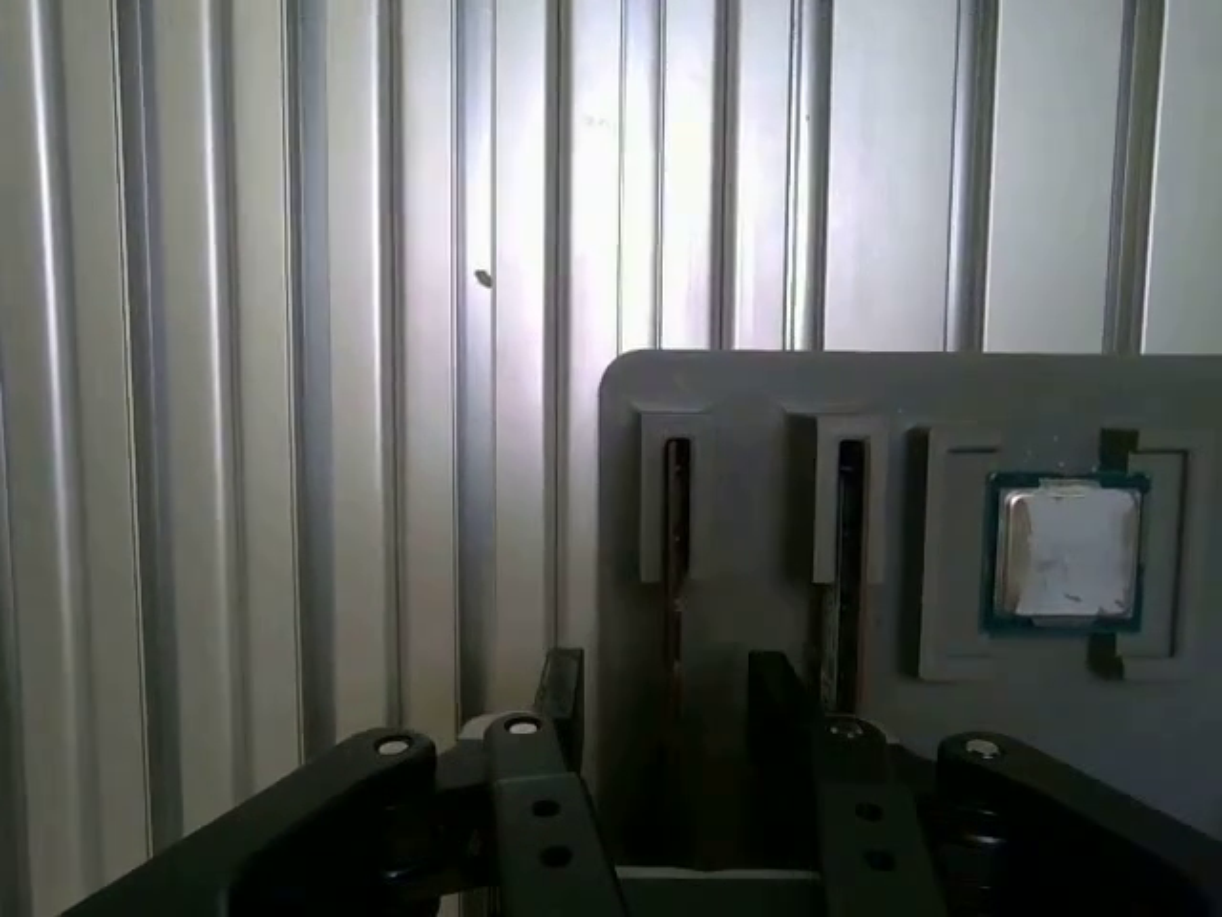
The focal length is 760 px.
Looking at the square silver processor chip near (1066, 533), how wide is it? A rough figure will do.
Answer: 3 centimetres
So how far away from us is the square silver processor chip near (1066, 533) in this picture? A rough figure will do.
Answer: 17 centimetres
